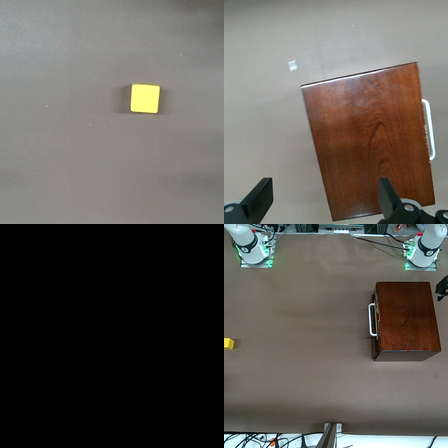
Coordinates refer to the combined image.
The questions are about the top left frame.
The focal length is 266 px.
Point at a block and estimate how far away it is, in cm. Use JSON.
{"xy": [144, 98], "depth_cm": 48.8}
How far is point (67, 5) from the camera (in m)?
0.493
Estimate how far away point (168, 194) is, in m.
0.588
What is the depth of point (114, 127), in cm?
55.3
